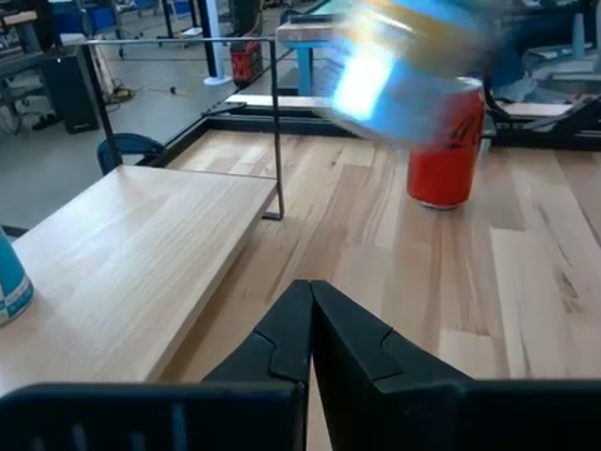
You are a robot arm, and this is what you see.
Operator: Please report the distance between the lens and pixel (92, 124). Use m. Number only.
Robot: 3.282
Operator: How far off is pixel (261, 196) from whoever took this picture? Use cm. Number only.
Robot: 38.8
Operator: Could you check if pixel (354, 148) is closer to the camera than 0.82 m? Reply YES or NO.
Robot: YES.
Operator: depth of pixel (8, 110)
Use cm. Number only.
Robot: 344.2
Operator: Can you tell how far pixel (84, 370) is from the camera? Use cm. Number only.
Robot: 22.6
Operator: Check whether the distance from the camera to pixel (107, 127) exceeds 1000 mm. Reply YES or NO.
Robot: NO.
